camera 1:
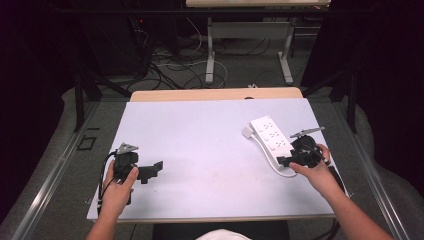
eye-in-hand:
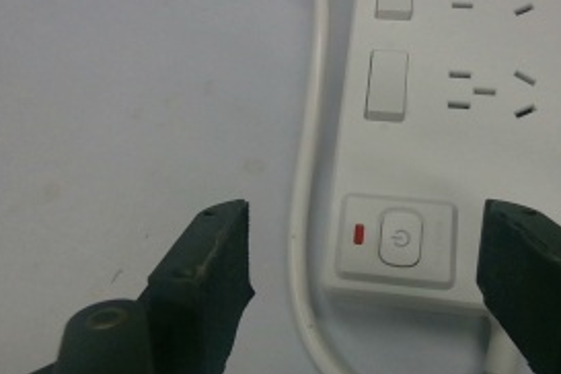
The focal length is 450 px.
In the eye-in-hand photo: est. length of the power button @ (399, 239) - 0.02m
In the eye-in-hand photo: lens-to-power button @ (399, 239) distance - 0.14m
